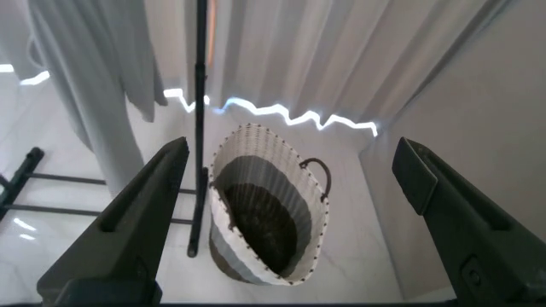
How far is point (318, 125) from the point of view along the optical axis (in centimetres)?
165.7

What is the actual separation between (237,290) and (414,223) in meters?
0.773

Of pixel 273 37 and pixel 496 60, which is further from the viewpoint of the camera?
pixel 273 37

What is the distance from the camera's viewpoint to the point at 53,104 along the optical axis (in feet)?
4.453

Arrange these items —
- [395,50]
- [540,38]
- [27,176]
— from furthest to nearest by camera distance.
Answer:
[395,50], [27,176], [540,38]

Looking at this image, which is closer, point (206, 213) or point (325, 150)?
point (206, 213)

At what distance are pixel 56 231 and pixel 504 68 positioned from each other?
1.723m

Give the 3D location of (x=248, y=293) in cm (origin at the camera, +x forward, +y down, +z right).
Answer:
(105.2, 53.4, -8.5)

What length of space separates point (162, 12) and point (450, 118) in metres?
1.295

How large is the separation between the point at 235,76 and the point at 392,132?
2.828ft

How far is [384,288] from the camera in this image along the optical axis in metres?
1.165

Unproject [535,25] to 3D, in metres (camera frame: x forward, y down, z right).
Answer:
(0.865, -0.411, 0.840)

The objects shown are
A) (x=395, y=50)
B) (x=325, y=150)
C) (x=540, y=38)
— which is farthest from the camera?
(x=325, y=150)

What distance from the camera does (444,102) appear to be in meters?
1.153

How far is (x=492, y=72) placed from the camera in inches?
38.23

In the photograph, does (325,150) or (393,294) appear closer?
(393,294)

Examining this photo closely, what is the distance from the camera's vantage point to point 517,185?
33.02 inches

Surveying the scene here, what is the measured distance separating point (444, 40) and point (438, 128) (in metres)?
0.442

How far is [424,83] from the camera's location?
4.747 ft

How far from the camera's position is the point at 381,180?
1390 mm

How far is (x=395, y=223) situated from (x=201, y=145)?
944 mm

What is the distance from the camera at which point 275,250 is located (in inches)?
44.09

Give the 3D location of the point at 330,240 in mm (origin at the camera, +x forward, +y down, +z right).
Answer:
(1245, 391, 269)
